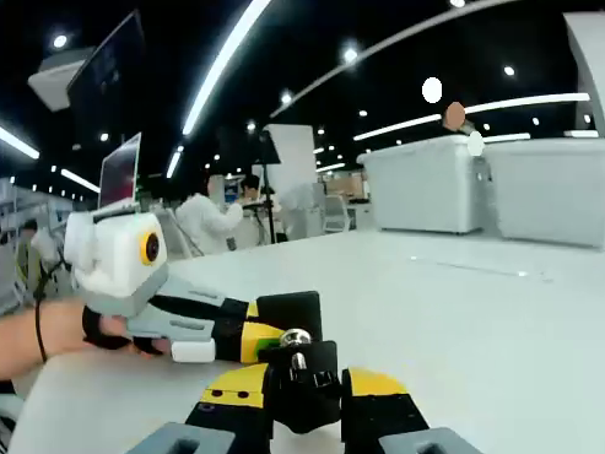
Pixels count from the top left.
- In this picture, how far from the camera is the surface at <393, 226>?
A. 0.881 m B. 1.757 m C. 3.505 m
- A
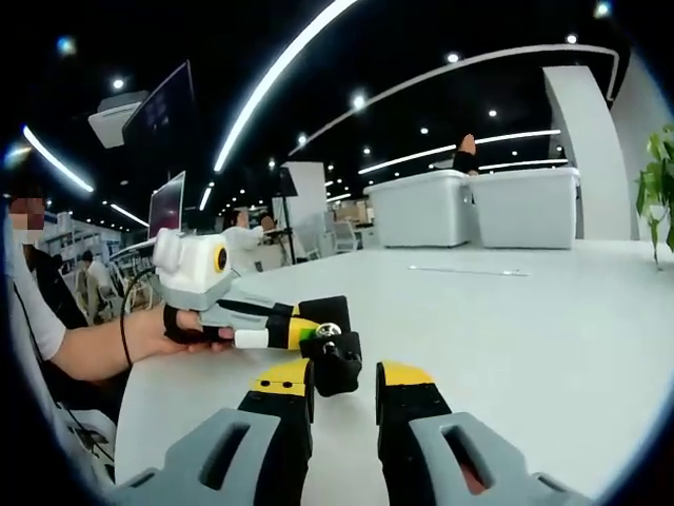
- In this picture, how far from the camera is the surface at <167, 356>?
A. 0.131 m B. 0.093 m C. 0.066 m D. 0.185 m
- D
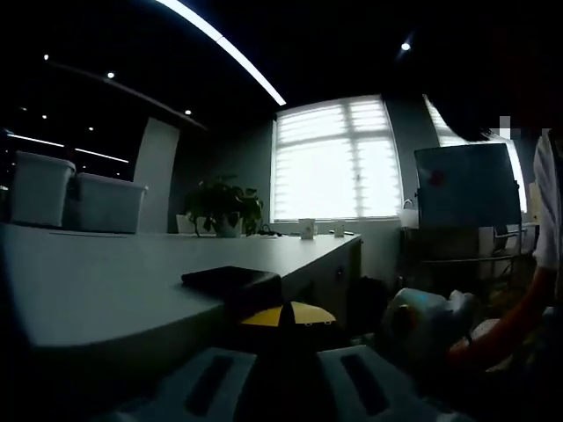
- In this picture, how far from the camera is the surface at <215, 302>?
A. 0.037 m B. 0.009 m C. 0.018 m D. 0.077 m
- D
